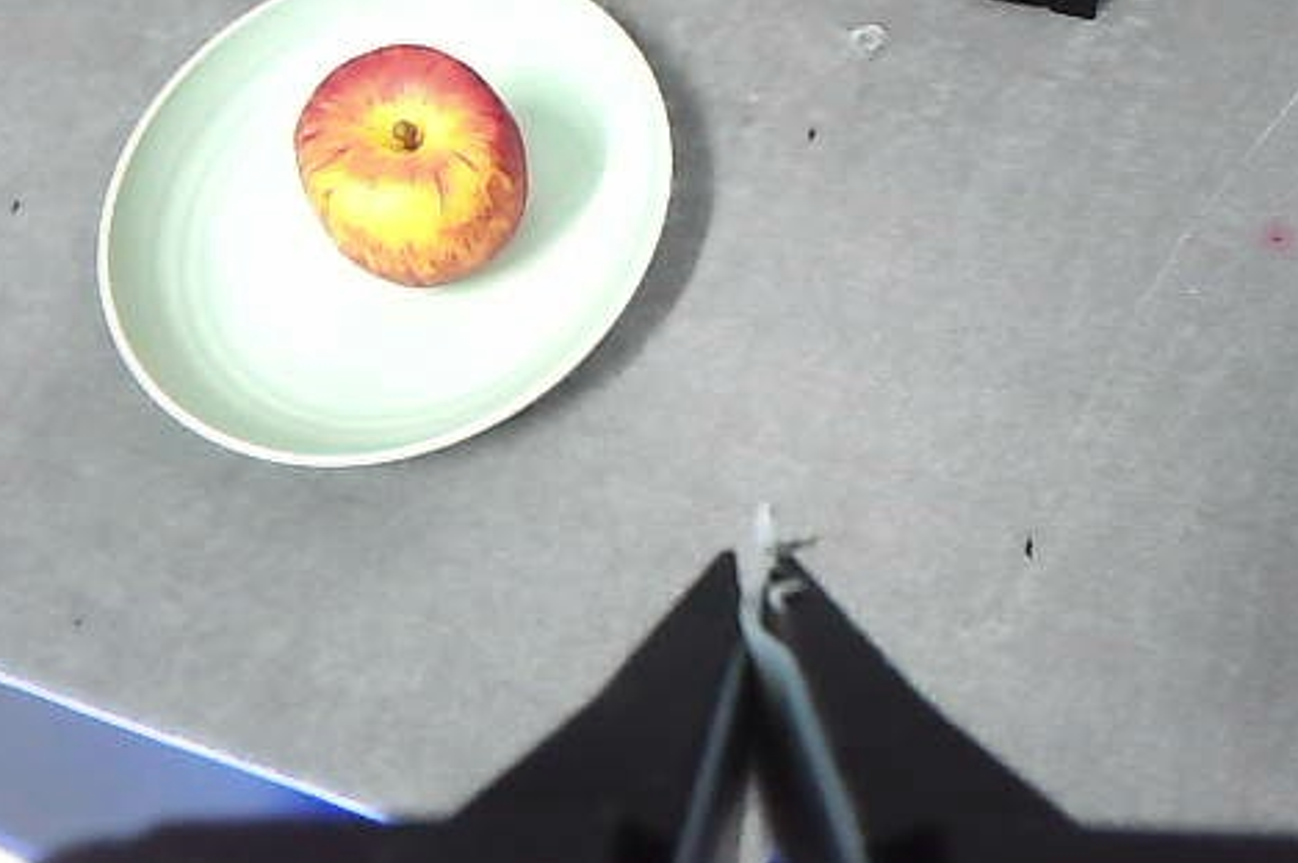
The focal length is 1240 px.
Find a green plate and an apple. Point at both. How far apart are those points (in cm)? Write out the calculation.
Green plate: pixel (303, 360), depth ≈ 42.9 cm
Apple: pixel (413, 156), depth ≈ 38.1 cm
Offset across the image ≈ 8.1 cm
Depth offset = 42.9 - 38.1 = 4.8 cm
Distance = √(offset across the image² + depth offset²) = √(8.1² + 4.8²) = 9.4 cm
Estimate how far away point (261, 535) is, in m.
0.406
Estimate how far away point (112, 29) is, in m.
0.504
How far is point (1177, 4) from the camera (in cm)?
44.8
